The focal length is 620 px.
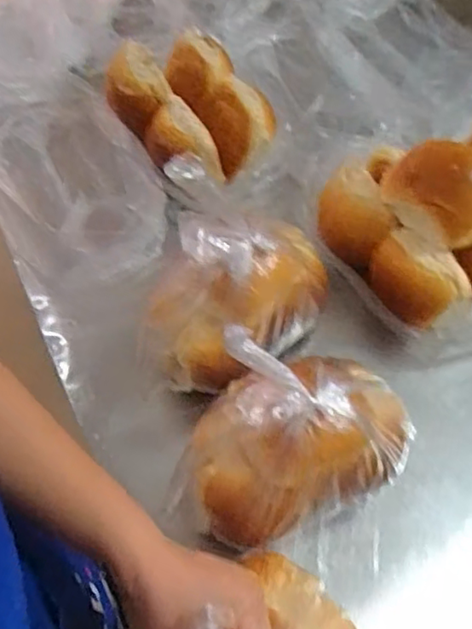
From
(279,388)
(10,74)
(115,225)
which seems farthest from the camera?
(10,74)

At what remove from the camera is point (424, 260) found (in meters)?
0.720

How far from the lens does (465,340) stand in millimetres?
754

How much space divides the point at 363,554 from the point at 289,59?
0.819m

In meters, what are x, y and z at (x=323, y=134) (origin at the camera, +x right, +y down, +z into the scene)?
(0.122, -0.253, 0.872)

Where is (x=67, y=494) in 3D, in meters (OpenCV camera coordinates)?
(-0.119, 0.127, 0.431)

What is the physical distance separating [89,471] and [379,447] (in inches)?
11.00

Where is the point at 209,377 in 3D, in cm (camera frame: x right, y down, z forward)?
(-2.9, 6.9, 67.0)

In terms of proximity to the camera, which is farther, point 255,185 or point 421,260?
point 255,185

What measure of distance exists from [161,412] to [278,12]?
0.760 m

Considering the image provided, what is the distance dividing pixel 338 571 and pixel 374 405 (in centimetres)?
20.8

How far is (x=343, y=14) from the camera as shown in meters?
1.073

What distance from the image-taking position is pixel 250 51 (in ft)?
3.432

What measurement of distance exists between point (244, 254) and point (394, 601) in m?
0.397

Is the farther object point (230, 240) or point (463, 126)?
point (463, 126)

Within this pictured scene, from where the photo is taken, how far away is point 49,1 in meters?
1.030

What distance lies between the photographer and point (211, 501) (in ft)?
1.910

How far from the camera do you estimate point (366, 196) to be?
2.501 feet

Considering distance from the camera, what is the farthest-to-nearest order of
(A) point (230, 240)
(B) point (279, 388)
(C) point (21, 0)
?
(C) point (21, 0) → (A) point (230, 240) → (B) point (279, 388)

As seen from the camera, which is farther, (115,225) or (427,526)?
(115,225)

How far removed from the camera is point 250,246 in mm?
623

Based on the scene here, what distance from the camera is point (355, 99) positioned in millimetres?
885

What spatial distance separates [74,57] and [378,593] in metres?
0.877
